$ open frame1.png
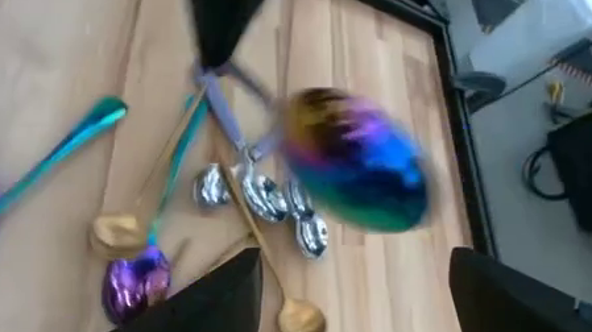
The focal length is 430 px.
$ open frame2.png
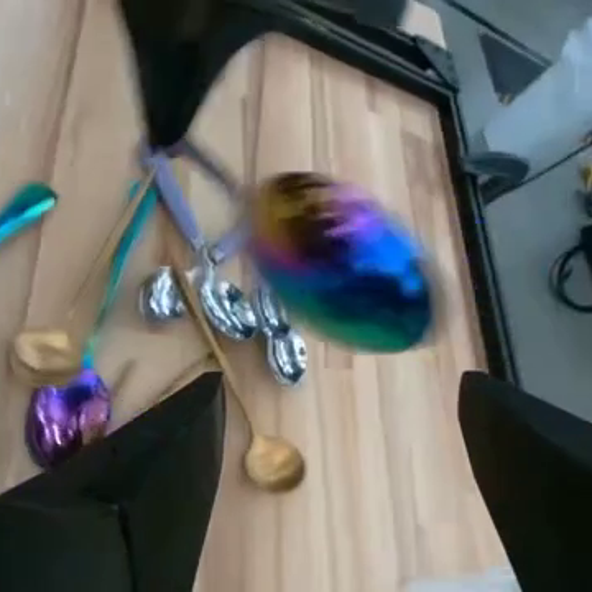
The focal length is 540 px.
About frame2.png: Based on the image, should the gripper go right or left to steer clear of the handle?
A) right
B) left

A)

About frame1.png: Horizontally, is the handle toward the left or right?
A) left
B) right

A)

